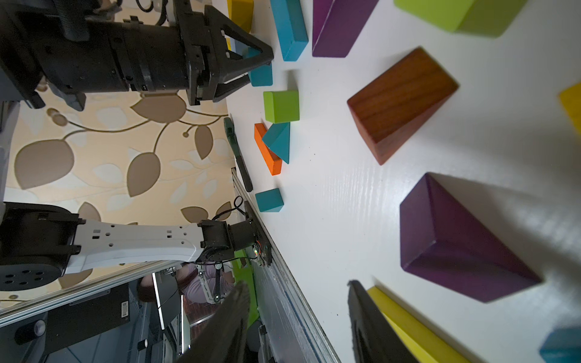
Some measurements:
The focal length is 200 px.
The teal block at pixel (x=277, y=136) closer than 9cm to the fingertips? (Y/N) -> N
